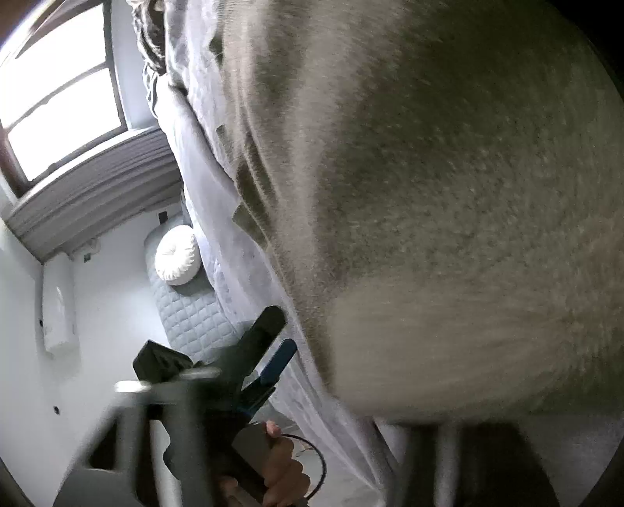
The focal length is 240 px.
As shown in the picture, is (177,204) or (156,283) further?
(177,204)

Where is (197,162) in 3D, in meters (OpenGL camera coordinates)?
(-0.201, 0.186, -0.376)

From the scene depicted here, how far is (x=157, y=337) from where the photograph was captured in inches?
57.51

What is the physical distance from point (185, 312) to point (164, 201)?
4.268 feet

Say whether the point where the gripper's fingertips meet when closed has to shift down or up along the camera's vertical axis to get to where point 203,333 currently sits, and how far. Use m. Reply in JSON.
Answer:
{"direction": "down", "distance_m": 0.376}

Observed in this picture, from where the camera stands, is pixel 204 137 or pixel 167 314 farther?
pixel 167 314

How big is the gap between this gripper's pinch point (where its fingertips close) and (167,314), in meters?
1.502

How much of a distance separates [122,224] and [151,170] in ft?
2.130

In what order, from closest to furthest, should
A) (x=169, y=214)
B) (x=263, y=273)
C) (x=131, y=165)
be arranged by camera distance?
(x=263, y=273) → (x=131, y=165) → (x=169, y=214)

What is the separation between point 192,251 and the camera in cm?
131.0

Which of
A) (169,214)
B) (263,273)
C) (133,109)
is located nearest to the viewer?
(263,273)

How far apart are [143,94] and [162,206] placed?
3.765 feet

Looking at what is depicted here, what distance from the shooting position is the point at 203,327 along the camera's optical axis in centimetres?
127.2

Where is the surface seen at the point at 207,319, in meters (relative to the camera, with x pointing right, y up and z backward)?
(-0.588, -0.333, -1.292)

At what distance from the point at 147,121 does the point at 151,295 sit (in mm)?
1395

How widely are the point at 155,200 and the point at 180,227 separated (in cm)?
84.8

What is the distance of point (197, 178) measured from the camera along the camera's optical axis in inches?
16.09

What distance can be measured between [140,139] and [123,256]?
40.12 inches

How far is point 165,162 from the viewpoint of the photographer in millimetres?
1623

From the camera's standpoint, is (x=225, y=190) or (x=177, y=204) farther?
(x=177, y=204)

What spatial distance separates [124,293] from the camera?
152.1cm

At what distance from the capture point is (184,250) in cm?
131.0

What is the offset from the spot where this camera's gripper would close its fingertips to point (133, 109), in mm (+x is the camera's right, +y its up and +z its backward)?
(-1307, 1195, -1009)

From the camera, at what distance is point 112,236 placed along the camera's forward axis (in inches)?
66.15

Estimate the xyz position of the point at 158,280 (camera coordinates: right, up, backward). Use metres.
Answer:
(-1.009, -0.117, -1.391)

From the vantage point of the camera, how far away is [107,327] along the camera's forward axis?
1343 mm
